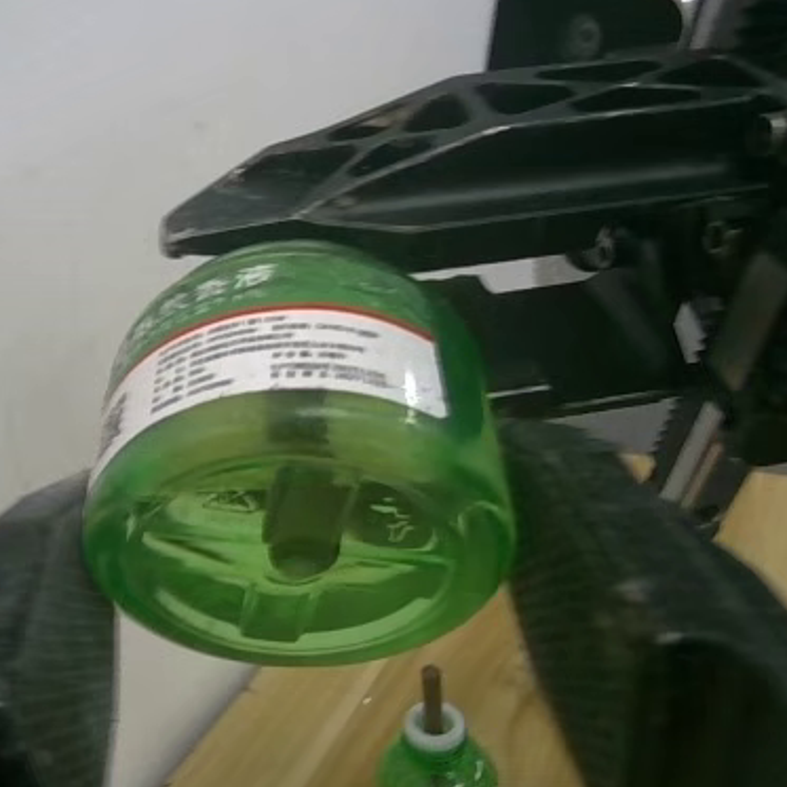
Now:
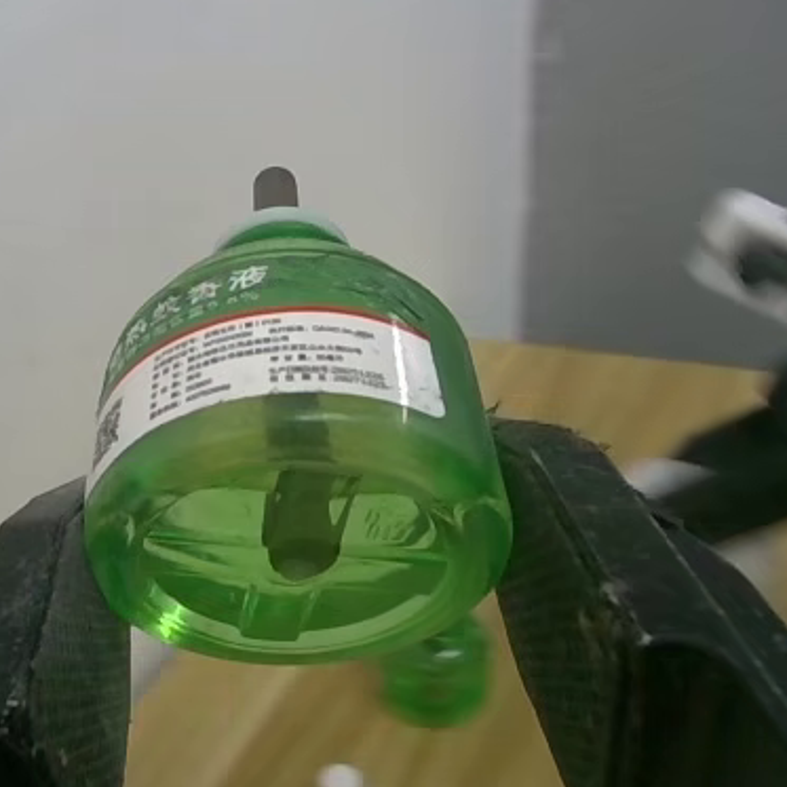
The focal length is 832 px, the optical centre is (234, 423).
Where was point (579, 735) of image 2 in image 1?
on the gripper
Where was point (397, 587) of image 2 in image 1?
on the gripper
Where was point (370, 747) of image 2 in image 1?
out of view
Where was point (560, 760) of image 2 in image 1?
on the gripper
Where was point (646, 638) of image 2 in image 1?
on the gripper
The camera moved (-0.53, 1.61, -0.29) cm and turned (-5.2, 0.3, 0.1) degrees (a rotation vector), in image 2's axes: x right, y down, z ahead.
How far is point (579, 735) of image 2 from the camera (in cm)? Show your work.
In image 1: it moves with the camera, so can't triangulate
Depth ≈ 7.1 cm
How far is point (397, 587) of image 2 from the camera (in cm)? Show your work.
In image 1: it moves with the camera, so can't triangulate
Depth ≈ 9.0 cm
